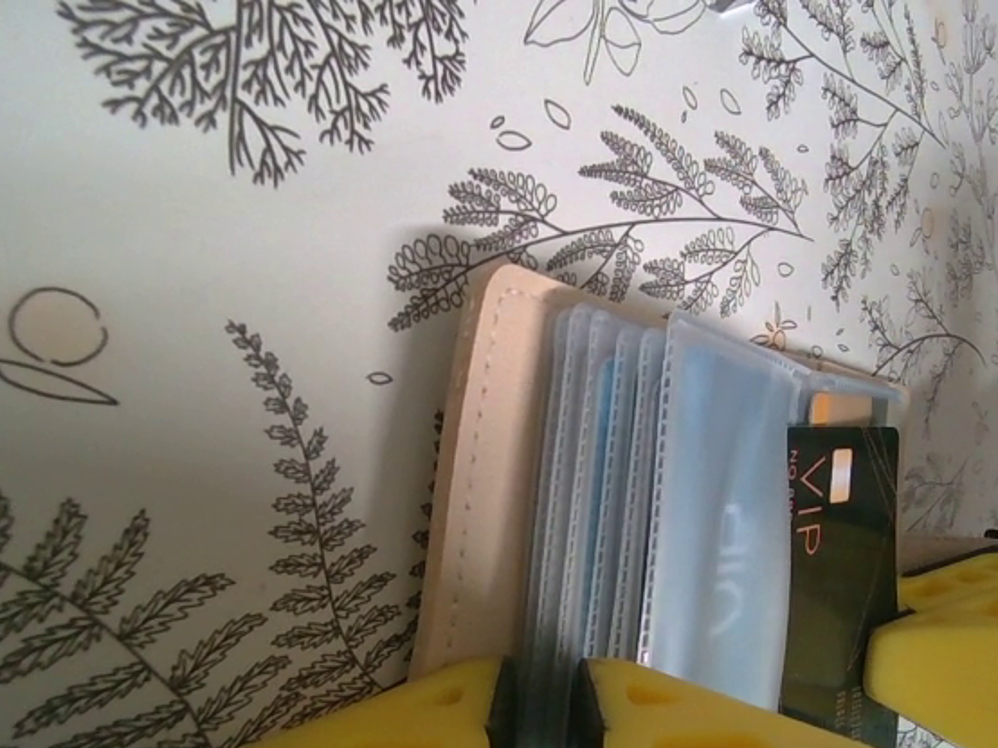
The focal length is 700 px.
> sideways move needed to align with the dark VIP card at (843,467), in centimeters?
right: 6.1 cm
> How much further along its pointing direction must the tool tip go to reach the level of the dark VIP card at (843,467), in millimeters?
55 mm
